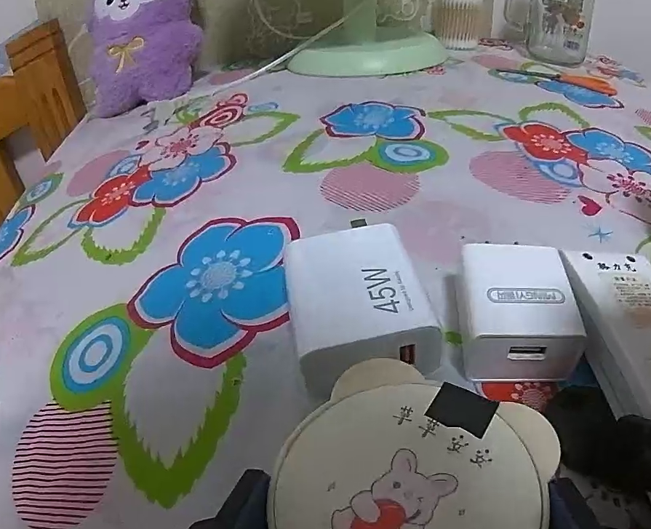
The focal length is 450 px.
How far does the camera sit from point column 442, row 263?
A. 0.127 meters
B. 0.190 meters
B. 0.190 meters
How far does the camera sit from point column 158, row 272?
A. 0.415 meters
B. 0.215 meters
B. 0.215 meters
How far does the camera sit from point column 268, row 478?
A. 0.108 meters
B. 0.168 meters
A. 0.108 meters
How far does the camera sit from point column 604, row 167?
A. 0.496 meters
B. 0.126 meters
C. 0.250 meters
C. 0.250 meters
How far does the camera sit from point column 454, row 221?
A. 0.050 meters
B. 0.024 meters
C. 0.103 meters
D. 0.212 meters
D. 0.212 meters
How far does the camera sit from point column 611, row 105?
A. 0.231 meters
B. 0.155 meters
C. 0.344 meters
C. 0.344 meters
